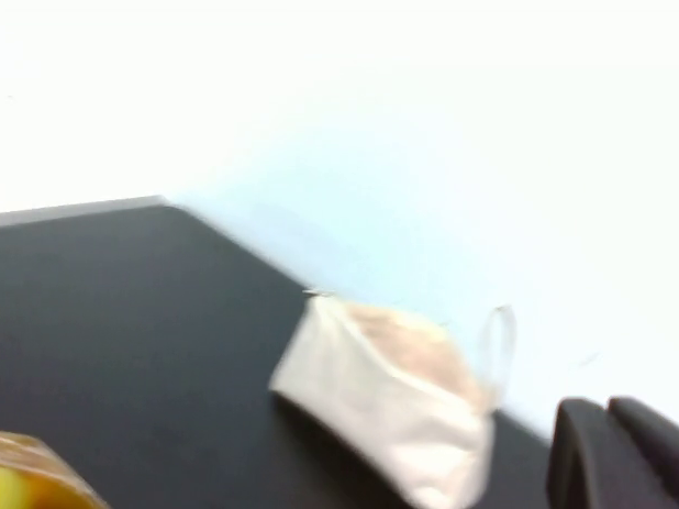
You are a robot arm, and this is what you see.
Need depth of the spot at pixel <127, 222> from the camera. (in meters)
0.810 m.
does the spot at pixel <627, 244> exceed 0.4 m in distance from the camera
Yes.
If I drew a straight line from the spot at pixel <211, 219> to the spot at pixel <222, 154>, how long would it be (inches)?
3.5 in.
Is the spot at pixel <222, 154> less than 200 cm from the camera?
Yes.
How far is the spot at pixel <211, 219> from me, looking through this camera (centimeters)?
88.2 cm.
